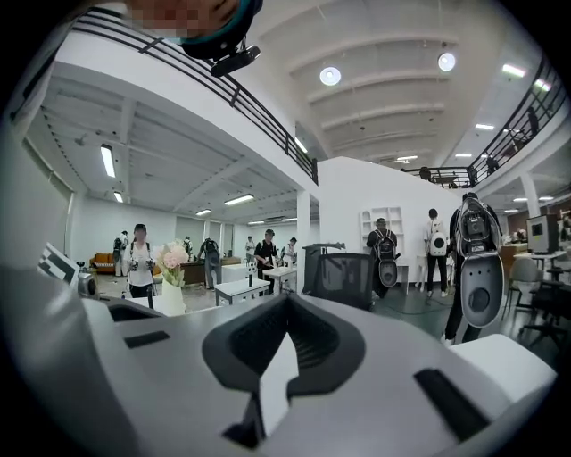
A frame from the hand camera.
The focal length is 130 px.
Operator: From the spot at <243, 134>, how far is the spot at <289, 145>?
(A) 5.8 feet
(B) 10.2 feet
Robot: A
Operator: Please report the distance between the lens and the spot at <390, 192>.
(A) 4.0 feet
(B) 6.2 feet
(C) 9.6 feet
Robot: C
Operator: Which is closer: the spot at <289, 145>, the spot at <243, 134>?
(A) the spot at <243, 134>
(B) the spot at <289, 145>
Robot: A
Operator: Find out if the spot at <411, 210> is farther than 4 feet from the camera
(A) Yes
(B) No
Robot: A
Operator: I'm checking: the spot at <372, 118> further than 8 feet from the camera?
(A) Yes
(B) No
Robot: A
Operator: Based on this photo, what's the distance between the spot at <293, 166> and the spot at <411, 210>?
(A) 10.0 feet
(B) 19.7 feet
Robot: A
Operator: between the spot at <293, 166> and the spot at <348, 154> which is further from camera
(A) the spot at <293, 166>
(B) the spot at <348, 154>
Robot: B
